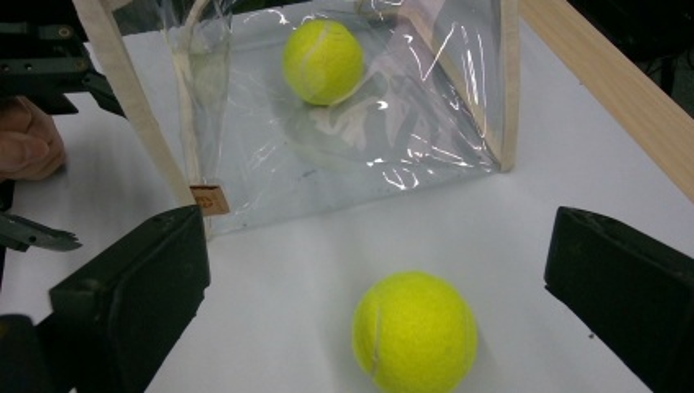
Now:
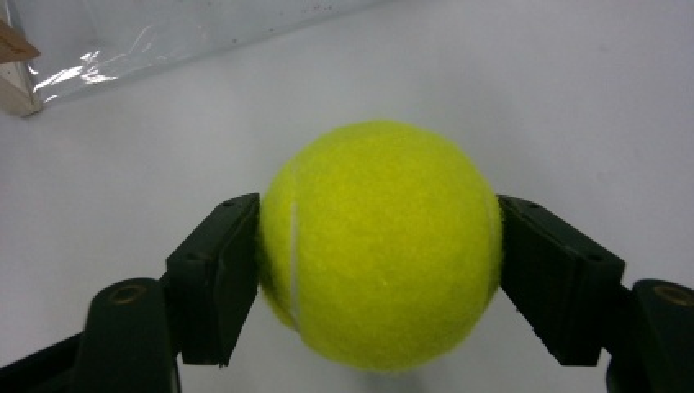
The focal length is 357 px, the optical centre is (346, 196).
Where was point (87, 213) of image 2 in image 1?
[230, 308]
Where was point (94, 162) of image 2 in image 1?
[237, 275]
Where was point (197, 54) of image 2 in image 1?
[306, 213]
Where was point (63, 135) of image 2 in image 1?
[221, 256]
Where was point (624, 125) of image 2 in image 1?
hidden
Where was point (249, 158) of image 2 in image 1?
[334, 280]
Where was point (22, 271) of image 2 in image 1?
[185, 342]
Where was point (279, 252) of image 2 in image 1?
[371, 336]
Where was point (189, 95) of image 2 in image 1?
[299, 238]
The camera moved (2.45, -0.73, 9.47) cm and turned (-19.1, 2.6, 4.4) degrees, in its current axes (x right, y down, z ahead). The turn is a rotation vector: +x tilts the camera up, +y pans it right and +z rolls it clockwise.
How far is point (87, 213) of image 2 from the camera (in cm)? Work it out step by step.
Same point in image 1: (230, 308)
Lens distortion: small
Without the rotation = (230, 308) rotated by (19.1, -2.6, -4.4) degrees = (222, 195)
Disparity in x = 222 - 87 = 135 px
Pixels from centre = 222 - 346 = -124 px
Depth = (focal length * move right - pixels from centre * move ahead) / disparity = (357 * 2.45 - (-124) * 9.47) / 135 = (874.65 - (-1174.28)) / 135 = 2048.93 / 135 = 15.2 cm
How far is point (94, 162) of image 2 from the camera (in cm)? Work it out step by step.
Same point in image 1: (237, 275)
Lens distortion: small
Without the rotation = (237, 275) rotated by (19.1, -2.6, -4.4) degrees = (223, 164)
Disparity in x = 223 - 94 = 129 px
Pixels from centre = 223 - 346 = -123 px
Depth = (focal length * move right - pixels from centre * move ahead) / disparity = (357 * 2.45 - (-123) * 9.47) / 129 = (874.65 - (-1164.81)) / 129 = 2039.46 / 129 = 15.8 cm
